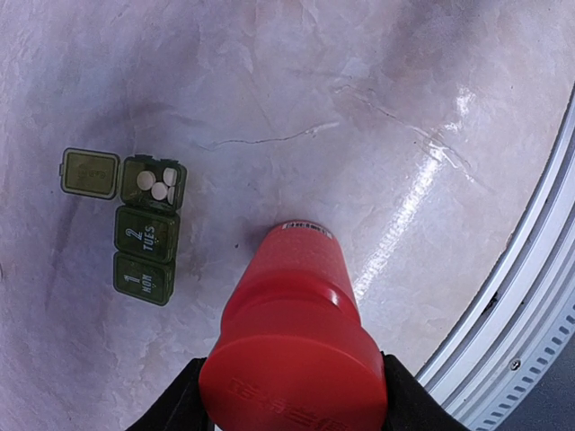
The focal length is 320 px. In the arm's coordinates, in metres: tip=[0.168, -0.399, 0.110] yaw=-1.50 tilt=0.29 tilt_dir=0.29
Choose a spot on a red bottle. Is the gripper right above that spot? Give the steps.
Red bottle: pixel (294, 364)
Spot straight below the gripper: (292, 373)
Error right in the image: about 0.001 m
Error up in the image: about 0.020 m
Image right, in the arm's axes = (cos(yaw), sin(yaw)) = (cos(-1.50), sin(-1.50)) = (0.071, -0.997)
Image up, in the arm's axes = (-sin(yaw), cos(yaw)) = (0.997, 0.071)
Move = error right * image right + error up * image up = 0.001 * (0.071, -0.997) + 0.020 * (0.997, 0.071) = (0.020, 0.000) m
Target = tip + move = (0.168, -0.399) + (0.020, 0.000) = (0.188, -0.399) m
Length of the move = sqrt(0.020^2 + 0.000^2) = 0.02000 m
Lined up (within 0.02 m)? 0.02000 >= 0.02, so no
